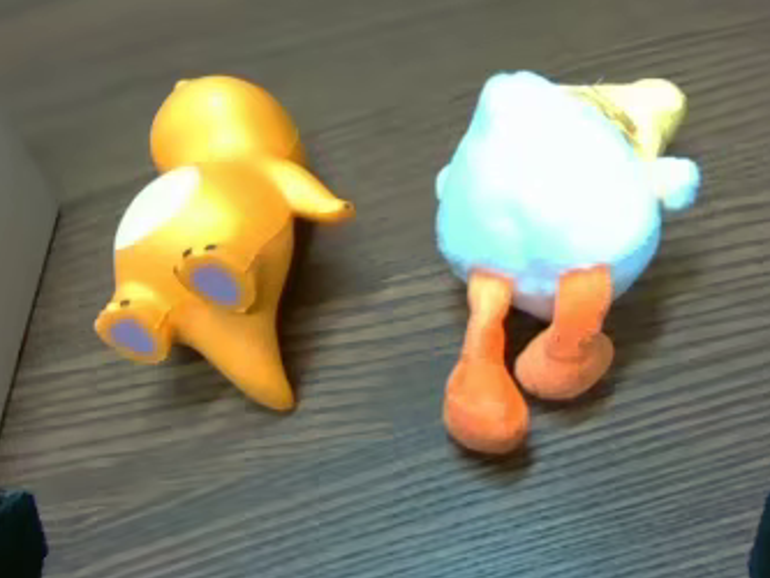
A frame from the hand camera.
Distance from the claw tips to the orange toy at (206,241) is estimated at 16.6 centimeters.
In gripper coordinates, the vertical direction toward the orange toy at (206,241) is down.
